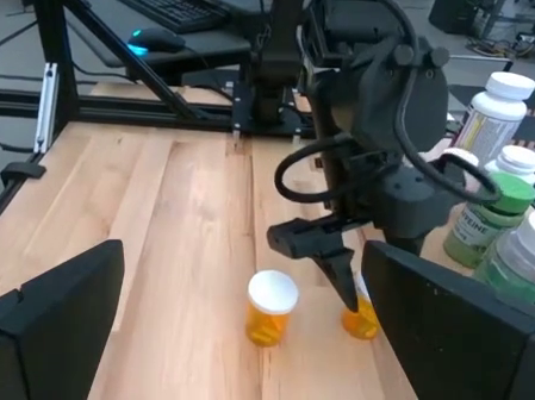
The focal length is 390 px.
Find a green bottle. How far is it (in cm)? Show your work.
Pixel: (485, 220)
Edge pixels: (456, 260), (520, 180)
Apparent size = √((520 − 456)² + (260 − 180)²) = 102 px
Actual size ≈ 10.2 cm
Distance = focal length × actual size ÷ apparent size = 390 × 10.2 ÷ 102 = 39.0 cm
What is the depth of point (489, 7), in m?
3.96
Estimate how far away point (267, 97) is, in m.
0.67
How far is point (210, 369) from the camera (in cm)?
35.9
